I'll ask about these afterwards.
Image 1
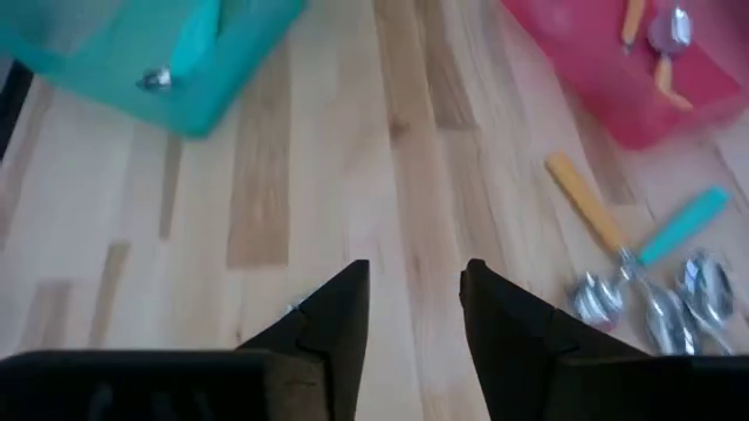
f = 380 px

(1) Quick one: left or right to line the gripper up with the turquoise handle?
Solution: right
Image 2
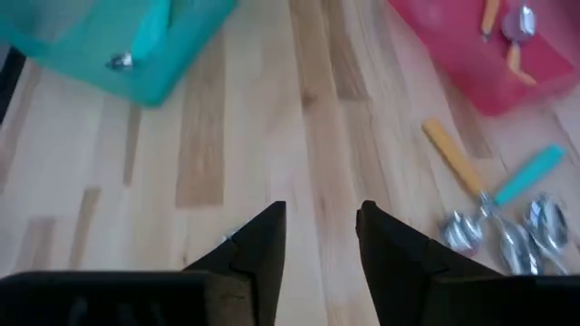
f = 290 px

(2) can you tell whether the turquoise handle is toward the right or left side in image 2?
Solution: right
